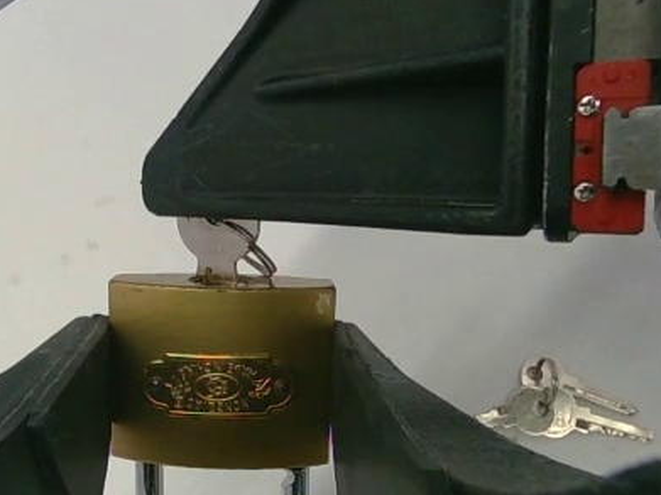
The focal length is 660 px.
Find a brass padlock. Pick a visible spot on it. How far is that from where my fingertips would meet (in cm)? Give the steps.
Where the fingertips would meet: at (223, 330), depth ≈ 15.0 cm
Brass padlock: at (223, 365), depth ≈ 13.4 cm
Forward = object depth - fingertip depth = 13.4 - 15.0 = -1.6 cm
Right of the fingertips ≈ 0.1 cm
Down from the fingertips ≈ 0.6 cm
Distance = √(forward² + right² + down²) = √((-1.6)² + 0.1² + 0.6²) = 1.7 cm
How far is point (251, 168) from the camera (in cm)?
12.6
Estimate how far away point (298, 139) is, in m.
0.119
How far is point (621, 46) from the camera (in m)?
0.074
